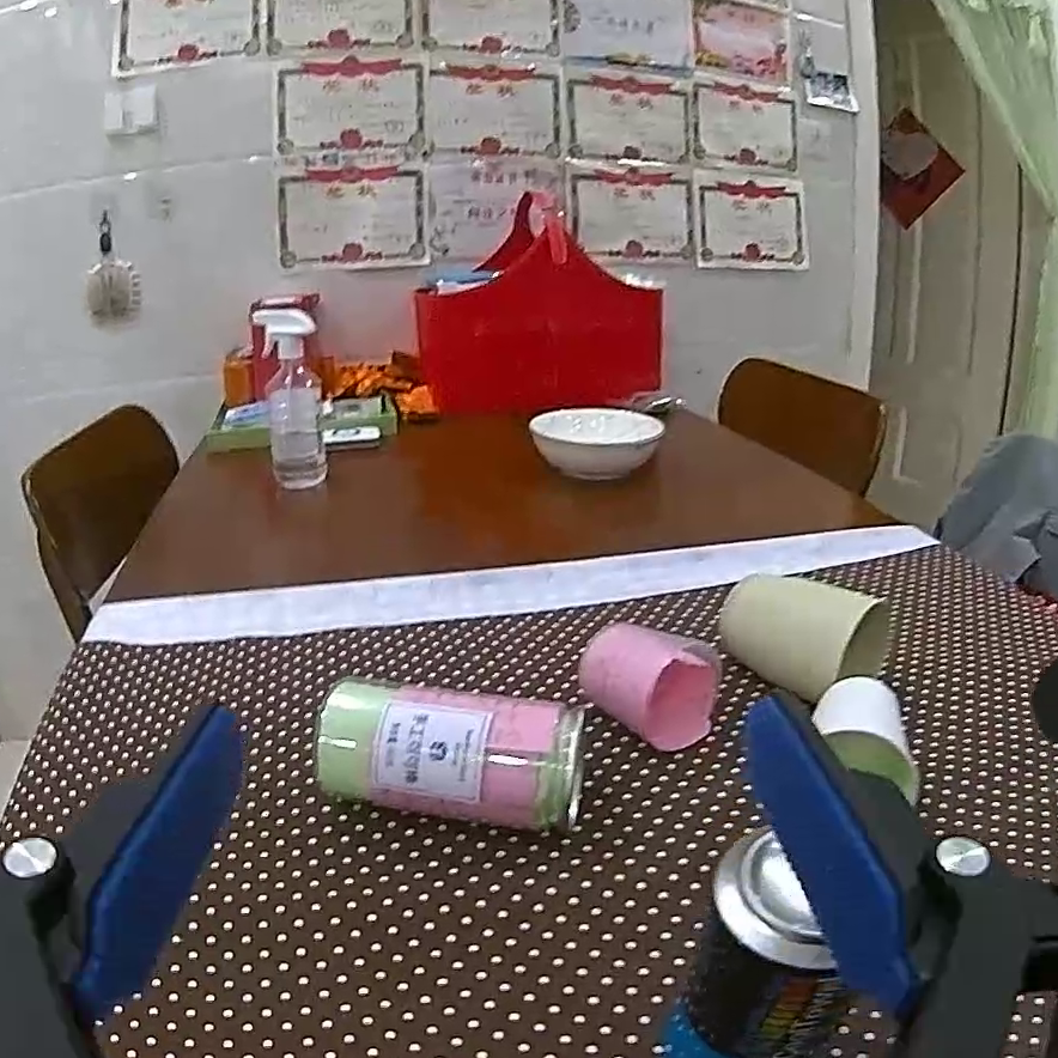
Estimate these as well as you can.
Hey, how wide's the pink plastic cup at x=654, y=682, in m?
0.060

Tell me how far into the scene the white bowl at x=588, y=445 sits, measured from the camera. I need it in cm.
85.4

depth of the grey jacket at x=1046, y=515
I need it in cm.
74.0

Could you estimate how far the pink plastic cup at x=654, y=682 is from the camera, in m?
0.399

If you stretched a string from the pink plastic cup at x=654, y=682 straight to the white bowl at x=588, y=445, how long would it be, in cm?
48.7

